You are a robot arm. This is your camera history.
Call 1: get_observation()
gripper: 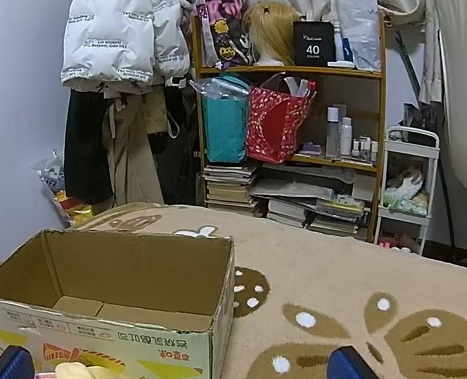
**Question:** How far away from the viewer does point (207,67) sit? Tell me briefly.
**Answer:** I'd estimate 125.0cm.

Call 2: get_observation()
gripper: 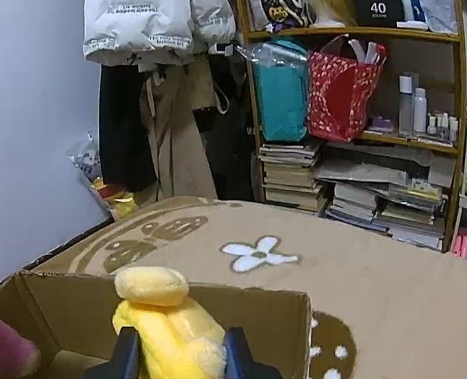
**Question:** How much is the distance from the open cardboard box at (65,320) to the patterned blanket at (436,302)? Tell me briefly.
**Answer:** They're about 39.0cm apart.

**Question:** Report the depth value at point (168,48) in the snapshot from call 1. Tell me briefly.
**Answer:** 112.4cm or so.

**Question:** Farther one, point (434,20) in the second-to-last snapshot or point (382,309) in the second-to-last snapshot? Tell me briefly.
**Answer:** It would be point (434,20) in the second-to-last snapshot.

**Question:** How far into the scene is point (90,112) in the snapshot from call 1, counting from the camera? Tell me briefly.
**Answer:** The depth is 119.7cm.

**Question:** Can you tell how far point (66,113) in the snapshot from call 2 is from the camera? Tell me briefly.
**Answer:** Depth: 118.2cm.

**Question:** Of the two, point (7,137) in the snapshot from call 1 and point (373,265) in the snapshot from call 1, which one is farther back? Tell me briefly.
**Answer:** That's point (7,137) in the snapshot from call 1.

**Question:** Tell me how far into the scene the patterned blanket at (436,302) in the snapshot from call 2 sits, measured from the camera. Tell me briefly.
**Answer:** The depth is 33.2cm.

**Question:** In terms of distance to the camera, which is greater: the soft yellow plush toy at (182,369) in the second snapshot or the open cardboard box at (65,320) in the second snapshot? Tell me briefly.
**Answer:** The open cardboard box sits farther back.

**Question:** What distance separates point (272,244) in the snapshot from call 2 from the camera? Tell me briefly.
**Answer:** Its depth is about 47.0cm.

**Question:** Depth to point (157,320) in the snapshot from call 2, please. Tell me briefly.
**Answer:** Around 11.2cm.

